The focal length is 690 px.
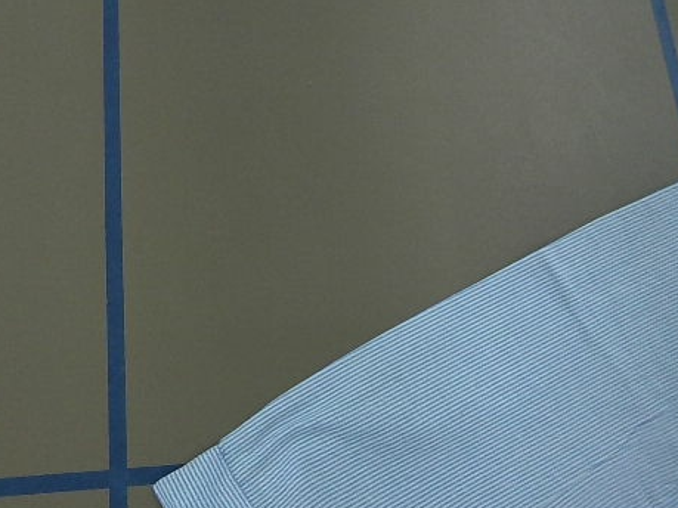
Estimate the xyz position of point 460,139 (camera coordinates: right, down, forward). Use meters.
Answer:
(0.081, -0.077, 0.476)

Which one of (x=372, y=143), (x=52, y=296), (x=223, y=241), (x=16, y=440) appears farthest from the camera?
(x=372, y=143)

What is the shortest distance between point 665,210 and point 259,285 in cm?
28.4

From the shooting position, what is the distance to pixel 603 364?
0.448 metres

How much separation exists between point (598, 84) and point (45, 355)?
41.6 centimetres

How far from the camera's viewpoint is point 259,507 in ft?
1.235

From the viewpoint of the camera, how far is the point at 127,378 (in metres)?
0.388

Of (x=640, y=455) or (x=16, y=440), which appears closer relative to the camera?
(x=16, y=440)

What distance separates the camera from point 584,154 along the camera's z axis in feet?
1.610

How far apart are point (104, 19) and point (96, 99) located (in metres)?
0.058

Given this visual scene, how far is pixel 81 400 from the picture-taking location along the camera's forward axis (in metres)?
0.380

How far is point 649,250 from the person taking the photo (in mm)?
478

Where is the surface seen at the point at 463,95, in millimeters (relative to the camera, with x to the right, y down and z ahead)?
(85, -109, 486)

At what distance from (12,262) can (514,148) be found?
33.3 cm

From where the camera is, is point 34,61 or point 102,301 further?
point 34,61

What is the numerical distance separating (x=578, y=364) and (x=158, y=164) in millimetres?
294

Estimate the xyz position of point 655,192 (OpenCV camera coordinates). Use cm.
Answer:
(21.7, -4.2, 49.2)

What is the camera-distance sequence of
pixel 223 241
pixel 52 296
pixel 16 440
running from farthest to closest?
1. pixel 223 241
2. pixel 52 296
3. pixel 16 440

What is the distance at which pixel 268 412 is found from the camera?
1.304 ft

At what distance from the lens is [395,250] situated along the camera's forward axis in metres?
0.444

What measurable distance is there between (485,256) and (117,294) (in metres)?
0.234

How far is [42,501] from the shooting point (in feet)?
1.184

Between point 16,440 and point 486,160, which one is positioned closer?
point 16,440
